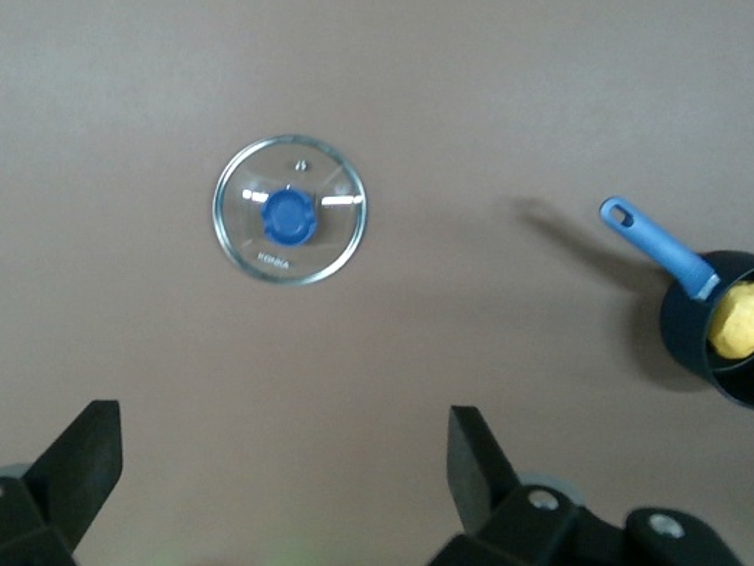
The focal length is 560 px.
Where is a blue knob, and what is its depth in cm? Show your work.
Position in the image: (289, 213)
Edge pixels: (289, 187), (289, 244)
Size in the image = 244 - 187 = 57 px
Actual size ≈ 6.1 cm
Depth = focal length * actual size / size in the image = 560 * 6.1 / 57 = 59.9 cm
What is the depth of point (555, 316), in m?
0.670
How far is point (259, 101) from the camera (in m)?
0.623
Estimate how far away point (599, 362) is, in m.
0.680
